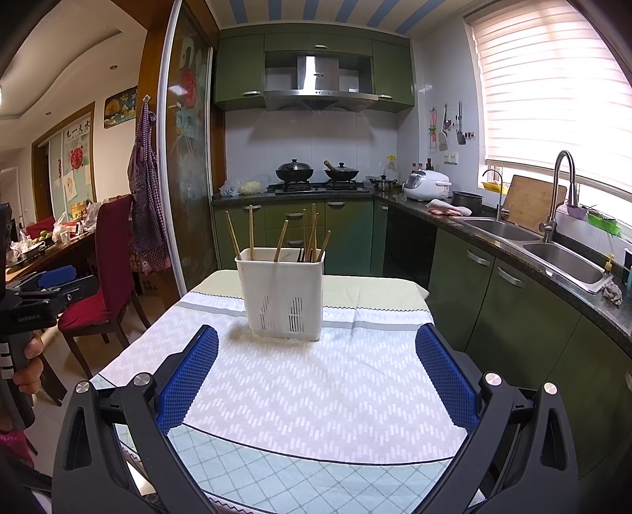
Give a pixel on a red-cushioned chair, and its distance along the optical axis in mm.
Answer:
(106, 272), 861 mm

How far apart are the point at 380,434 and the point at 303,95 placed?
2.050m

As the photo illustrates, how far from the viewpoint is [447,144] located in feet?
5.131

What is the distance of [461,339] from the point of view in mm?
889

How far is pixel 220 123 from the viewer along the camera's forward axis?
187.0 cm

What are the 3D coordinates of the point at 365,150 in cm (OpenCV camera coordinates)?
(51.9, -112.5, 225.2)

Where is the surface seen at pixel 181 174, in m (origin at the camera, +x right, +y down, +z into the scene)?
(-0.783, -0.513, 1.227)

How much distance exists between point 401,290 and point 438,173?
1.273 metres

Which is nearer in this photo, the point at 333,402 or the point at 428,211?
the point at 333,402

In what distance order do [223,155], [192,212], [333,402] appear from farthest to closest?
[223,155]
[192,212]
[333,402]

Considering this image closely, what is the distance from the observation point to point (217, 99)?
61.43 inches

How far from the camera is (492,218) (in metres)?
1.088

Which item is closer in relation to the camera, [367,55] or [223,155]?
[367,55]

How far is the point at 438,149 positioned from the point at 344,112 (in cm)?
99.5

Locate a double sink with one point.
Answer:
(553,253)

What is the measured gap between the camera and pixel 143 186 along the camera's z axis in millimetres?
1074

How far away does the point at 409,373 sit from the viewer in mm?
341

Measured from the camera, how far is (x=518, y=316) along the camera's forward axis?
0.563 m

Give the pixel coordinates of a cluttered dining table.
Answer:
(47,245)

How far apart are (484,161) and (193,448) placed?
1920 mm
